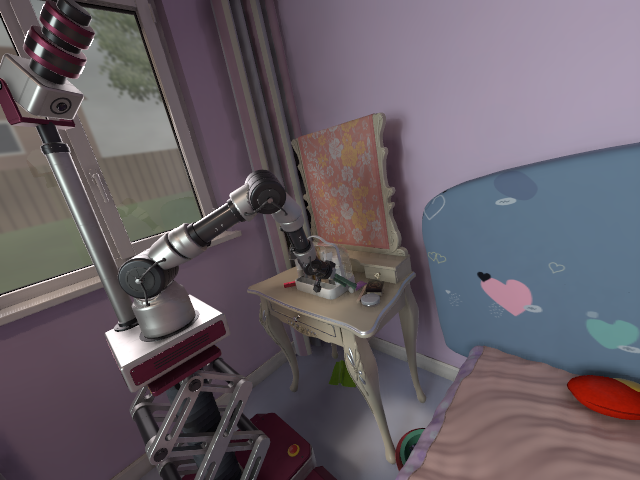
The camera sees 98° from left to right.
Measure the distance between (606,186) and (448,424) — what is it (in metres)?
0.87

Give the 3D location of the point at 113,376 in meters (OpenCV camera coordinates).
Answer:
(-0.976, 0.645, 1.320)

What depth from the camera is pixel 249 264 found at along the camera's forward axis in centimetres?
178.4

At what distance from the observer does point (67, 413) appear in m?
1.21

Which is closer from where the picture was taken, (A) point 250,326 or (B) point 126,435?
(B) point 126,435

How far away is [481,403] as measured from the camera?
97.0 centimetres

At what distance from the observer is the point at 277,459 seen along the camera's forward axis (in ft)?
3.59

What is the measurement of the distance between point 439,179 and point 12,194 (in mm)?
3165

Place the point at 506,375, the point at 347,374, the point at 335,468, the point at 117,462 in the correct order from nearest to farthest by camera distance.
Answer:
the point at 506,375 < the point at 335,468 < the point at 117,462 < the point at 347,374

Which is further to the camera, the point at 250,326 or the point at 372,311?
the point at 250,326

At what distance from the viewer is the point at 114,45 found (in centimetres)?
262.5

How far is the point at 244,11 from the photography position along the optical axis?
4.963 feet

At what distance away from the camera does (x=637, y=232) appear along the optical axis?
2.571 feet

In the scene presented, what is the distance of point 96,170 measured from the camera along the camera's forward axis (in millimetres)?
1272

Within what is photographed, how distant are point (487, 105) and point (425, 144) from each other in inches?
10.62

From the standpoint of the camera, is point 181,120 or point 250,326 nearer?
point 181,120

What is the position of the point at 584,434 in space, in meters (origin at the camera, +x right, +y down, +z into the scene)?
(0.771, 0.567, 0.814)

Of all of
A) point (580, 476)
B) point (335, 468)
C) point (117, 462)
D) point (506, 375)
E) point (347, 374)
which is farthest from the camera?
point (347, 374)

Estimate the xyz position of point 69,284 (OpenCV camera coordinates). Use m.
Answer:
(-1.126, 0.200, 1.254)

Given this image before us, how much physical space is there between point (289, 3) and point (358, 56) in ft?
1.82

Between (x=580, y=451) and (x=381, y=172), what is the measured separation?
108.8 cm

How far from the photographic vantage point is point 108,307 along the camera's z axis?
1.29 m

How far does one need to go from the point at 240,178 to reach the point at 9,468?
1.59 metres
